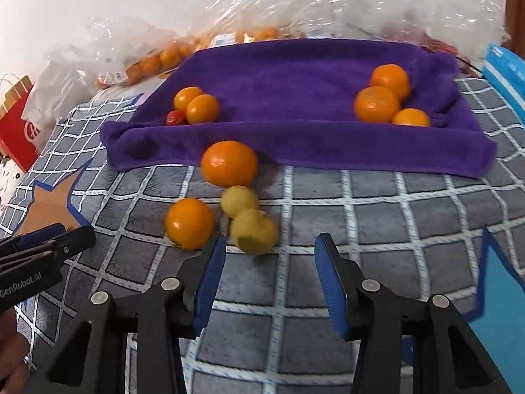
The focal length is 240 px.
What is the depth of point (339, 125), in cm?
16.1
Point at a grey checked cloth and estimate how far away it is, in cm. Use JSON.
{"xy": [344, 224], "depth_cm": 15.0}
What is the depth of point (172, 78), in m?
0.28
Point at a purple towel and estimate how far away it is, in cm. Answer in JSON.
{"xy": [304, 86], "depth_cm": 26.7}
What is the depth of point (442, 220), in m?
0.14
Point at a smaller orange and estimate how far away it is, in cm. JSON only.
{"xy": [189, 223], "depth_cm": 14.2}
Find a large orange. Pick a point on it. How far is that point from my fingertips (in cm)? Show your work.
Where the fingertips would meet: pixel (271, 244), depth ≈ 12.9 cm
Large orange: pixel (230, 163), depth ≈ 16.0 cm
Forward = object depth − fingertip depth = 16.0 − 12.9 = 3.1 cm
Right of the fingertips ≈ -2.7 cm
Down from the fingertips ≈ -4.5 cm
Total distance = √(forward² + right² + down²) = √(3.1² + (-2.7)² + (-4.5)²) = 6.1 cm
